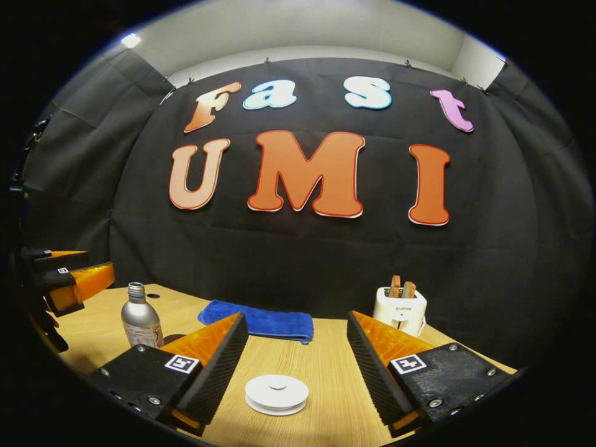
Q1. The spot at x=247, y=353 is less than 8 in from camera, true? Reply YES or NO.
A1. NO

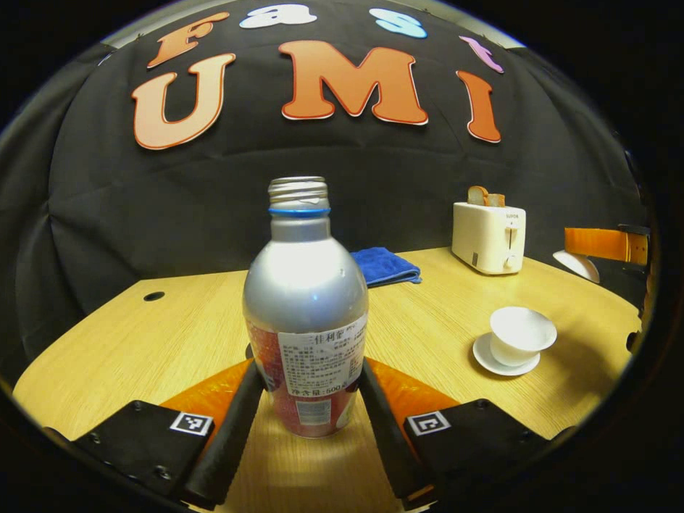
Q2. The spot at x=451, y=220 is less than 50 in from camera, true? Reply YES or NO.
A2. YES

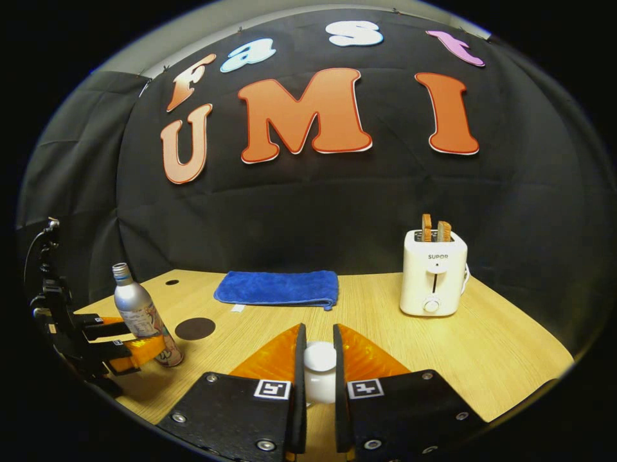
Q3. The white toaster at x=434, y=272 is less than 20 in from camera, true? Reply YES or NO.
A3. YES

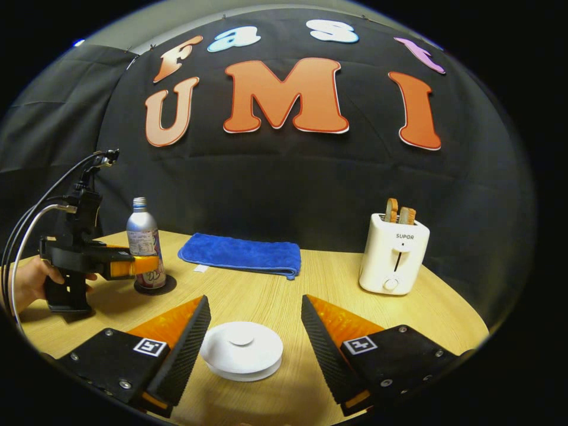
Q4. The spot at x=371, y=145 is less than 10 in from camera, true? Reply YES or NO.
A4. NO

